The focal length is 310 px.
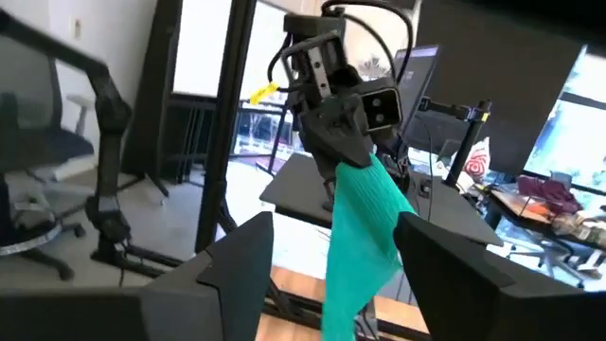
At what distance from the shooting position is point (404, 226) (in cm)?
10.0

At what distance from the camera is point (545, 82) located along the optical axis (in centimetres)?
295.6

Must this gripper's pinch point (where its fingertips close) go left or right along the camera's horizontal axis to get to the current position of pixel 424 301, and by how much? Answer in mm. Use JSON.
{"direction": "right", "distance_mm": 23}

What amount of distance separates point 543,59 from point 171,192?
3.73 meters

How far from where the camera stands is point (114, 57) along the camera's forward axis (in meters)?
2.58

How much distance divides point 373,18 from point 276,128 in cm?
154.6

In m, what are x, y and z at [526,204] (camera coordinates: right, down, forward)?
(1.519, 0.227, 2.108)

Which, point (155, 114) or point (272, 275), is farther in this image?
point (155, 114)

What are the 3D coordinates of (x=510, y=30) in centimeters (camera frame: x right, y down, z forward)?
(192.5, -134.2, 288.1)

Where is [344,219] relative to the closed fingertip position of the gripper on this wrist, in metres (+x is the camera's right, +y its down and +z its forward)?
(0.014, 0.015, 0.104)

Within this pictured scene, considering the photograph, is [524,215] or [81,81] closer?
[524,215]

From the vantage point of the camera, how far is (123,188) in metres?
2.65

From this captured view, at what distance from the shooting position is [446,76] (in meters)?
3.06

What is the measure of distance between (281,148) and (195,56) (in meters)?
1.43

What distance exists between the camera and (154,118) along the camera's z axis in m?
2.76

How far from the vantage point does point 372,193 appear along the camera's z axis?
21.1cm

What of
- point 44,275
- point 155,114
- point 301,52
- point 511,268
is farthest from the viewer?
point 155,114

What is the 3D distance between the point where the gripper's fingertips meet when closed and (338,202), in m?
0.11

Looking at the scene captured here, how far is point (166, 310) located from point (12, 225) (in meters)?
2.27

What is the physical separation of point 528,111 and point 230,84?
3433 millimetres

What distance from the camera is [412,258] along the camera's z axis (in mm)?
94

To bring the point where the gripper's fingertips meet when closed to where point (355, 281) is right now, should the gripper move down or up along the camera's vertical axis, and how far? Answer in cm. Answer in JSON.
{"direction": "down", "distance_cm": 5.6}

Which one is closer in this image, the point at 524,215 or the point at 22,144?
the point at 22,144

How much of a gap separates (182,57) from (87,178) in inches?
53.66

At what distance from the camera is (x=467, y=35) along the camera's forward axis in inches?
115.71

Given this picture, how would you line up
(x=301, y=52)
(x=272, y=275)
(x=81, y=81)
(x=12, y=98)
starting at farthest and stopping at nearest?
(x=81, y=81)
(x=12, y=98)
(x=272, y=275)
(x=301, y=52)

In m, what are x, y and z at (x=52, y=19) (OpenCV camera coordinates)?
(-1.801, -1.069, 2.125)
